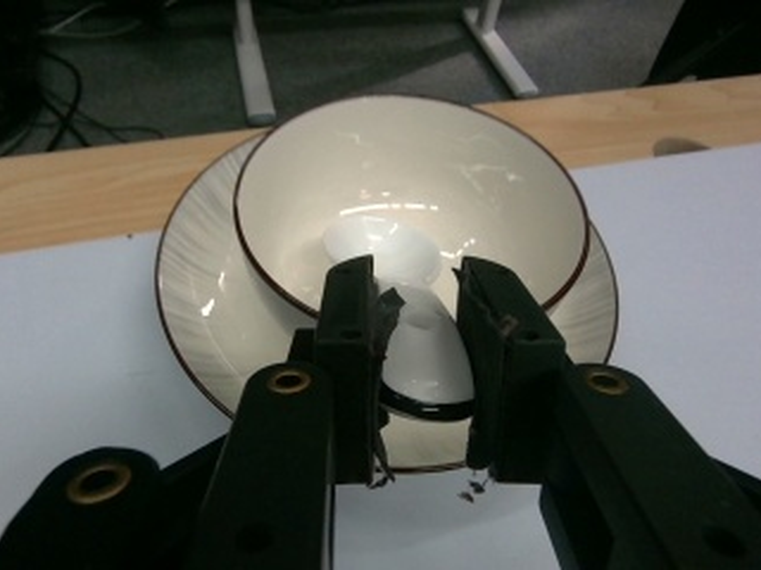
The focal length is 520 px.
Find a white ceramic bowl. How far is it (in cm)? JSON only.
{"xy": [414, 160], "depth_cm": 20.9}
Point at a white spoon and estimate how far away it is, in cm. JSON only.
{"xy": [436, 374], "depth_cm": 9.6}
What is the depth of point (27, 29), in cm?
136.2
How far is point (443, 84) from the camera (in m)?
1.50
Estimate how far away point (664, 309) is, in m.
0.24
